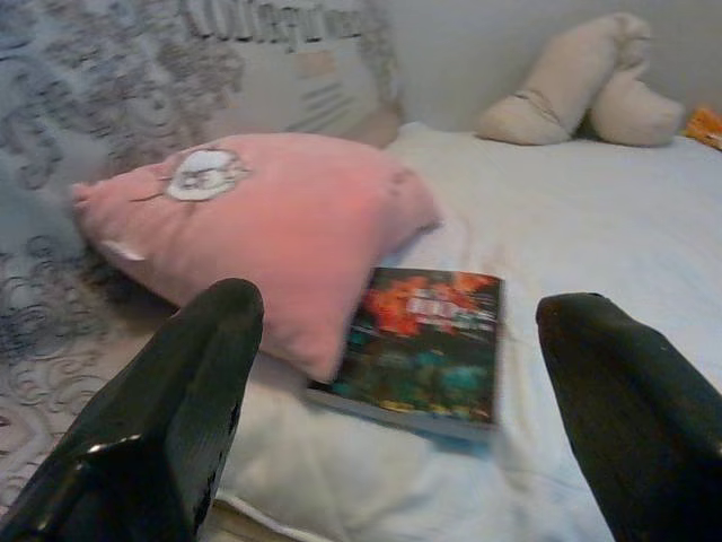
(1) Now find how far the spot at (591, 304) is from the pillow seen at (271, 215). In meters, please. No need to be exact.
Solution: I'd say 0.35 m.
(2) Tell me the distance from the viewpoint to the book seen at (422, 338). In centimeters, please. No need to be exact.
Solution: 42 cm from the camera.
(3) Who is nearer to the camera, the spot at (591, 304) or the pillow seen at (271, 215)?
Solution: The spot at (591, 304) is nearer the lens.
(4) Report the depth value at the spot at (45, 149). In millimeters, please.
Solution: It's 378 mm away.
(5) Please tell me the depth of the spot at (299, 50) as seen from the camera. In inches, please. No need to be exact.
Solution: 32 in from the camera.
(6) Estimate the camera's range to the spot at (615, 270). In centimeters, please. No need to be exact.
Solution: Around 57 cm.
